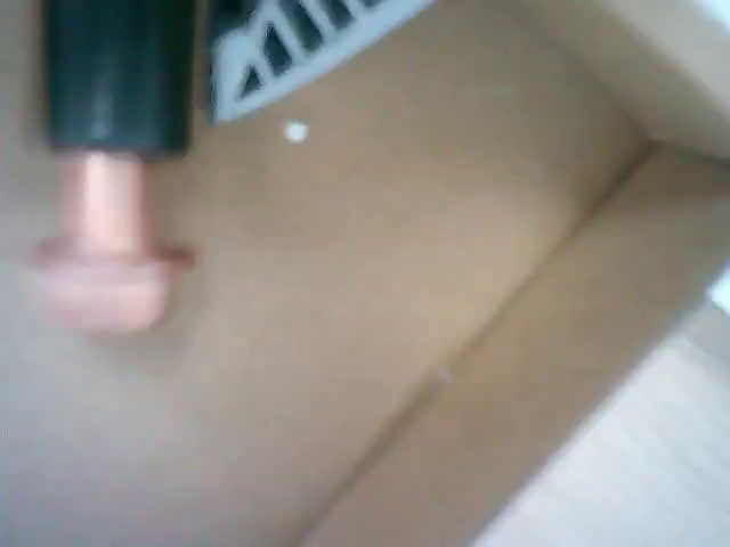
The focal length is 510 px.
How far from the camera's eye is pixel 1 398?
0.143m

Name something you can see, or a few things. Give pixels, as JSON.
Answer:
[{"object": "black sleeve", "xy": [114, 74]}]

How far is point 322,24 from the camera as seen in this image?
6.9 centimetres
